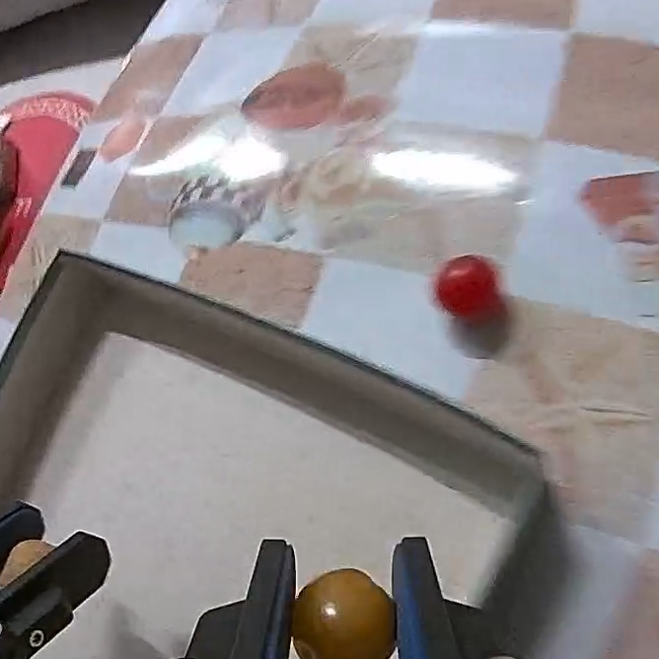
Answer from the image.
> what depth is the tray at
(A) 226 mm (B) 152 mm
(A)
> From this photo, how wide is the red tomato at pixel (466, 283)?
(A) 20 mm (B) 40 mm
(A)
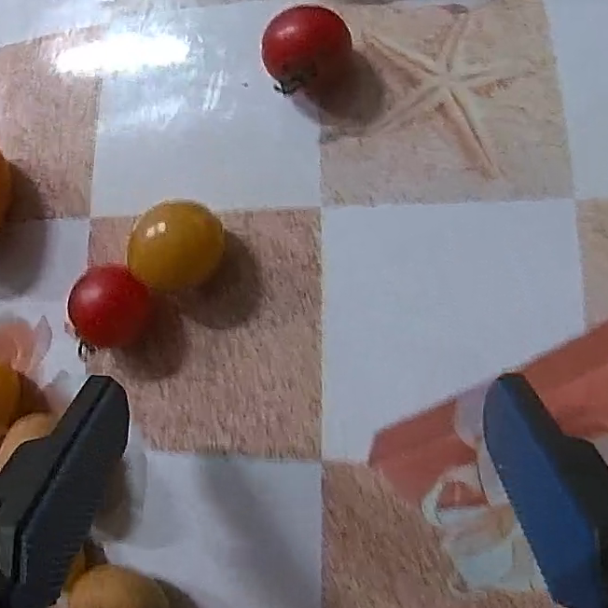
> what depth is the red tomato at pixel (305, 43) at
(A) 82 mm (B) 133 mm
(B)
